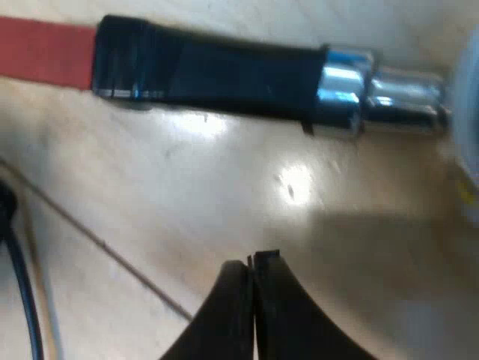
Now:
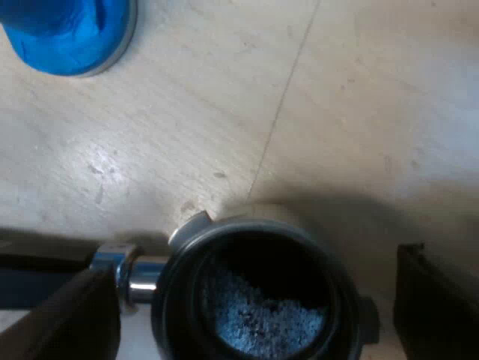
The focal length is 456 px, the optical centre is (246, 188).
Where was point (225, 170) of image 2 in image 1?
out of view
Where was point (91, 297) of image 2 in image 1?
on the gripper
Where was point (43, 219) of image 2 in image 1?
[239, 31]
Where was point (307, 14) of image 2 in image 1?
out of view
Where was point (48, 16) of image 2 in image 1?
out of view
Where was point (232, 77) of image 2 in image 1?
out of view
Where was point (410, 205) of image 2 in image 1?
out of view
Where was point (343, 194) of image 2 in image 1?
out of view
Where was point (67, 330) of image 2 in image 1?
on the gripper
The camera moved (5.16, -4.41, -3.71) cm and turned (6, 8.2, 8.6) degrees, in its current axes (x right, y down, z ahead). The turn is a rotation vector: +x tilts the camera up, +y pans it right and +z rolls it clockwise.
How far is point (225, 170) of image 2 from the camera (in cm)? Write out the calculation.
In image 1: out of view, so can't triangulate
Estimated depth ≈ 16.5 cm
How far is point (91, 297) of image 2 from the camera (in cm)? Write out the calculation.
In image 1: it moves with the camera, so can't triangulate
Estimated depth ≈ 9.6 cm
